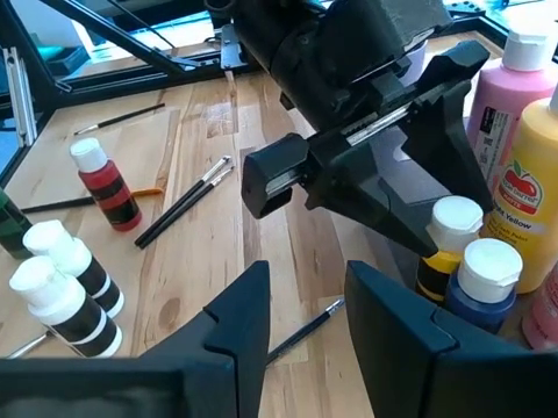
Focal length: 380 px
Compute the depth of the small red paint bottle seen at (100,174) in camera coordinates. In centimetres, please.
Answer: 34.4 cm
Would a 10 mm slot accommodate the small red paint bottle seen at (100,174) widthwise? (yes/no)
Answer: no
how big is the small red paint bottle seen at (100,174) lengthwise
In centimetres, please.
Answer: 10.2 cm
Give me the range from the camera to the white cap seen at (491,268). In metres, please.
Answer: 0.180 m
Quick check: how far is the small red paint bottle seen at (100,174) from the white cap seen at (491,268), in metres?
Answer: 0.317 m
